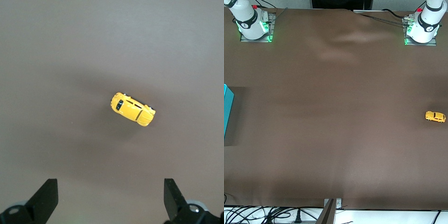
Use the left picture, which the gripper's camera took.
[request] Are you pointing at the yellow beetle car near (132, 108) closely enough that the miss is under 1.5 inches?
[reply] no
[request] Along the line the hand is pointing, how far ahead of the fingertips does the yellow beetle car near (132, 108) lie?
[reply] 24.3 centimeters
